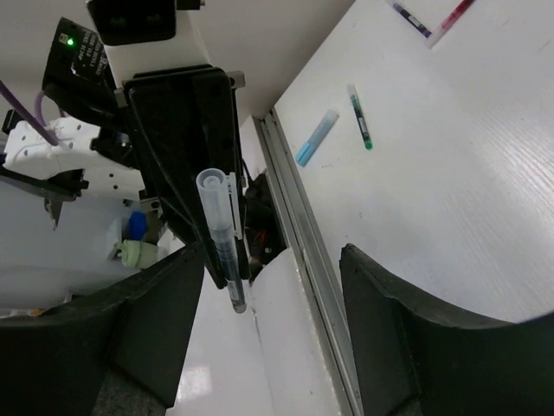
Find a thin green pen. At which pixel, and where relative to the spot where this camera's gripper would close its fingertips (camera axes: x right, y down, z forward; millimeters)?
(360, 117), offset (131, -165, 413)

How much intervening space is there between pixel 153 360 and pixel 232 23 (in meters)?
0.722

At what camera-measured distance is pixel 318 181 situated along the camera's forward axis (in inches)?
24.11

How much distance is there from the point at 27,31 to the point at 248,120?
456mm

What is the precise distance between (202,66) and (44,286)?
103.97 inches

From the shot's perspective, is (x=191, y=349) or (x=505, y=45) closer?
(x=505, y=45)

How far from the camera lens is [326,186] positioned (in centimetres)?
59.2

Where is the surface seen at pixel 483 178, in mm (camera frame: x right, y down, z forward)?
(230, -31, 390)

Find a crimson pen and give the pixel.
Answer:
(457, 12)

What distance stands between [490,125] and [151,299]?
43.1 centimetres

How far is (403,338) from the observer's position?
0.221 feet

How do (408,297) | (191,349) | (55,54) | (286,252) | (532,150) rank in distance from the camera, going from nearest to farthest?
(408,297) → (55,54) → (532,150) → (286,252) → (191,349)

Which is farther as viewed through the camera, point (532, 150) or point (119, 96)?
point (532, 150)

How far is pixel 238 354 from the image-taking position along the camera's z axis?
67.4 centimetres

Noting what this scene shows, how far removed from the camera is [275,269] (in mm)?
636

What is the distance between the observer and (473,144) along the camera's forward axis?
1.341 ft

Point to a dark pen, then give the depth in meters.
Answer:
[409, 16], 0.529 meters

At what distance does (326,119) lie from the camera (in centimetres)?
62.4

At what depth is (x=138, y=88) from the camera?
18.5 cm

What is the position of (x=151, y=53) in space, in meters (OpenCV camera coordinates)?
(-0.076, -0.087, 0.193)
